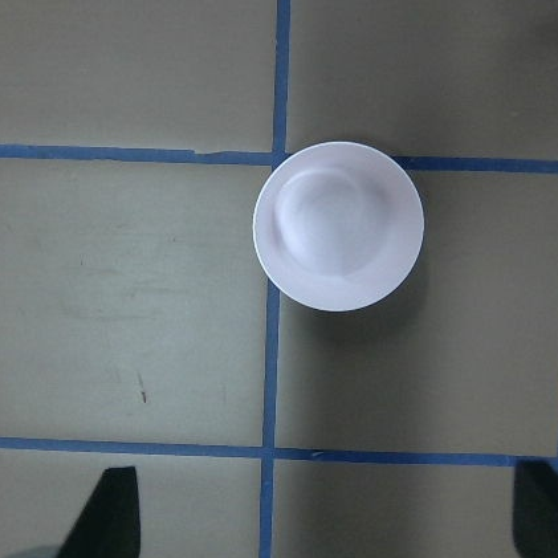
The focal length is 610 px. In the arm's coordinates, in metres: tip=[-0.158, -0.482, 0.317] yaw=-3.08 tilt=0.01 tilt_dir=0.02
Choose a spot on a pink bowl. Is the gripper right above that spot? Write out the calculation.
Pink bowl: at (337, 227)
Going straight down, the gripper lands at: (300, 292)
Offset right in the image ≈ 0.030 m
Offset up in the image ≈ 0.044 m
Image right, in the arm's axes = (cos(yaw), sin(yaw)) = (cos(-3.08), sin(-3.08)) = (-0.998, -0.062)
Image up, in the arm's axes = (-sin(yaw), cos(yaw)) = (0.062, -0.998)
Move = offset right * image right + offset up * image up = 0.030 * (-0.998, -0.062) + 0.044 * (0.062, -0.998) = (-0.027, -0.046) m
New position = tip + move = (-0.158, -0.482) + (-0.027, -0.046) = (-0.185, -0.528) m
Distance to move = sqrt((-0.027)^2 + (-0.046)^2) = 0.053 m
Lined up (within 0.02 m)? 0.053 >= 0.02, so no
